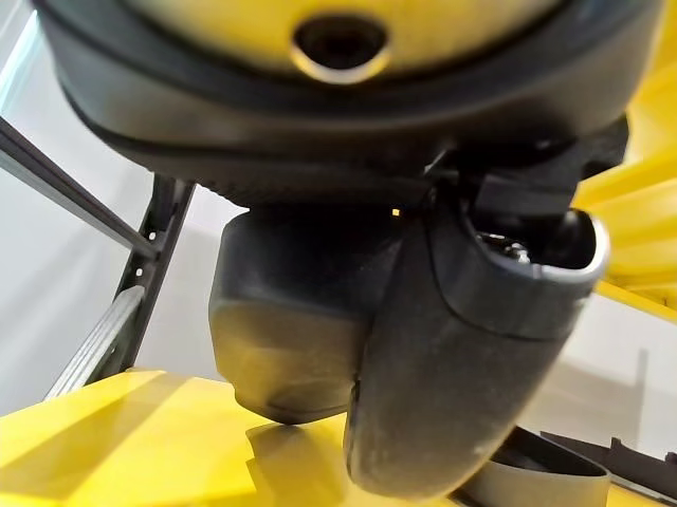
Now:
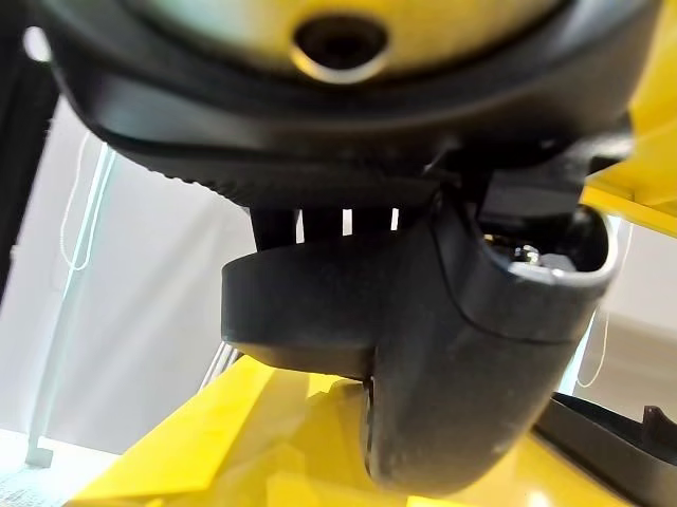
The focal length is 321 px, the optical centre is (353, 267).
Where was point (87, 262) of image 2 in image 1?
out of view
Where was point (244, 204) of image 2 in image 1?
on the gripper
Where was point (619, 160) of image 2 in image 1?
on the gripper
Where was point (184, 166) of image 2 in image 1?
on the gripper
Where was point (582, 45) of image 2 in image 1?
on the gripper
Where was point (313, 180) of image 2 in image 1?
on the gripper
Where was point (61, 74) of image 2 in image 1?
on the gripper
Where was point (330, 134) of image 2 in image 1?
on the gripper
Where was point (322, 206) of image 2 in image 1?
on the gripper
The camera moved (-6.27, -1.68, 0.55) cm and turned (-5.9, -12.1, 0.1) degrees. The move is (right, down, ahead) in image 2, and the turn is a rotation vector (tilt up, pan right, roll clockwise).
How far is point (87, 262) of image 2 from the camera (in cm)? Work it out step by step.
Same point in image 1: out of view, so can't triangulate
Depth by eye: about 78.8 cm
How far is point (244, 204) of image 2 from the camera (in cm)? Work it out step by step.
Same point in image 1: it moves with the camera, so can't triangulate
Depth by eye: about 8.3 cm
